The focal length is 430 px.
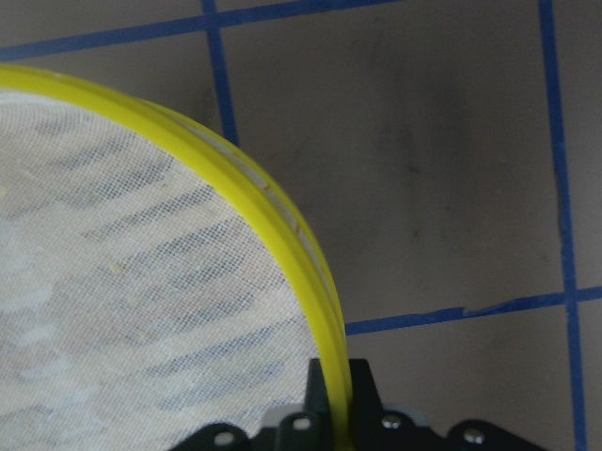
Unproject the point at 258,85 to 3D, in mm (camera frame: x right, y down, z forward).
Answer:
(-35, -98, 310)

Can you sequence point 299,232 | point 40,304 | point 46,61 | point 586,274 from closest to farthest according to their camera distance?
point 299,232, point 40,304, point 46,61, point 586,274

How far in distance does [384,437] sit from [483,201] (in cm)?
25.4

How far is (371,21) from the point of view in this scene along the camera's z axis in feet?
0.998

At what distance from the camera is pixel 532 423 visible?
1.146 feet

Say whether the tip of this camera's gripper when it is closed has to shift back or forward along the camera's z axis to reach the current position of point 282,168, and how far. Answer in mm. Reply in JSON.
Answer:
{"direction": "forward", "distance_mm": 159}

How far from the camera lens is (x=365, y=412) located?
0.120 metres

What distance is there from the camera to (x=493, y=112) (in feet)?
1.031

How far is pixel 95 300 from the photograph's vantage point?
0.164m

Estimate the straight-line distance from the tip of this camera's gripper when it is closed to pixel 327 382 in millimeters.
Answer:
37

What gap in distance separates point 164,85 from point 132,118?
209mm

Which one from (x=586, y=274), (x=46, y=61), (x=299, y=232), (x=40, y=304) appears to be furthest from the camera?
(x=586, y=274)

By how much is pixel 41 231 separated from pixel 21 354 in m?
0.054

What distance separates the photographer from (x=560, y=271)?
13.06 inches

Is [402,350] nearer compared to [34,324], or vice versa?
[34,324]

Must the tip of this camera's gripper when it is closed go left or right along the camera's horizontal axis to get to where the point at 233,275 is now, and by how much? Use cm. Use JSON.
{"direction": "left", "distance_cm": 3.7}

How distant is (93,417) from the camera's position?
177 mm

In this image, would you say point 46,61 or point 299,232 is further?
point 46,61

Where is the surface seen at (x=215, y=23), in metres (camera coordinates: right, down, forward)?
(-0.063, -0.139, 0.303)

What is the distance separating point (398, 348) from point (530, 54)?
0.237 meters

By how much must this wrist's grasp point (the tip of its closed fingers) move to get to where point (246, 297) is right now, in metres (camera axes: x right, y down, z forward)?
(-0.032, -0.033, -0.004)

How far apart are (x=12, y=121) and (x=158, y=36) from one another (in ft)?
0.596

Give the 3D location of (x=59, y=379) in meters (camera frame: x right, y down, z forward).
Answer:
(-0.100, 0.063, 0.175)

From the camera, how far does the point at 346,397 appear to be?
12.7 centimetres

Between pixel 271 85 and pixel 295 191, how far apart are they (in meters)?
0.078

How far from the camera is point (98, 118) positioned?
14.8 cm

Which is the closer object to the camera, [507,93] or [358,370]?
[358,370]
